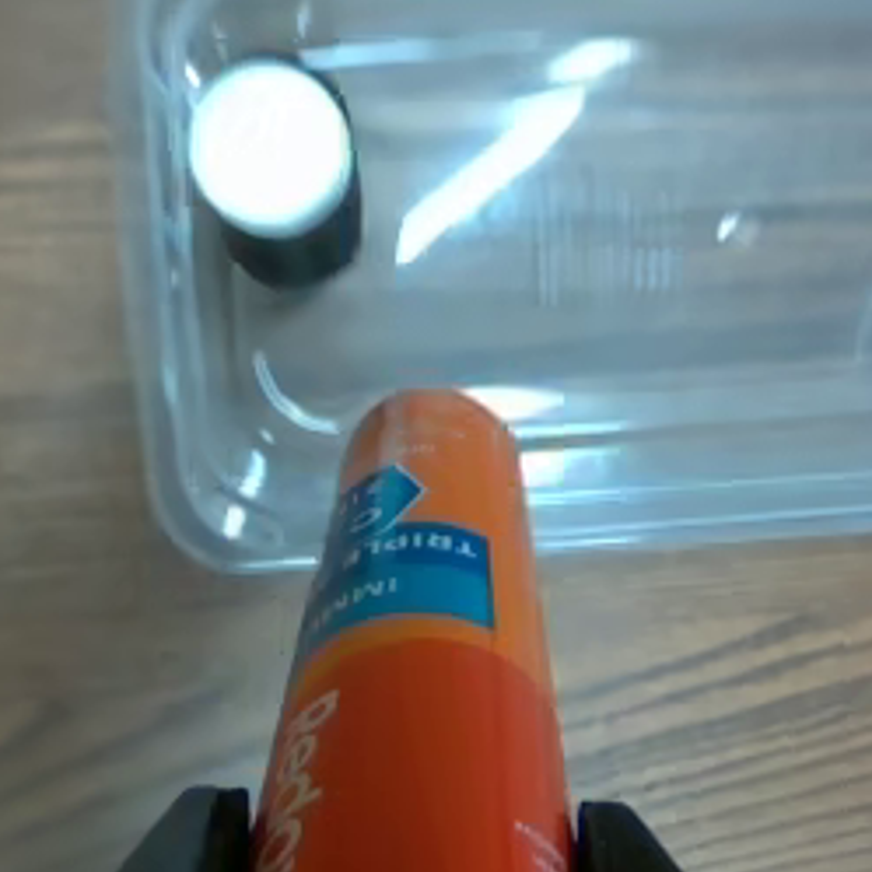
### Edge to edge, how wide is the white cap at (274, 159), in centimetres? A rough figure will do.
approximately 3 centimeters

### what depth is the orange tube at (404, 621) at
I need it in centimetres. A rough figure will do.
approximately 11 centimeters

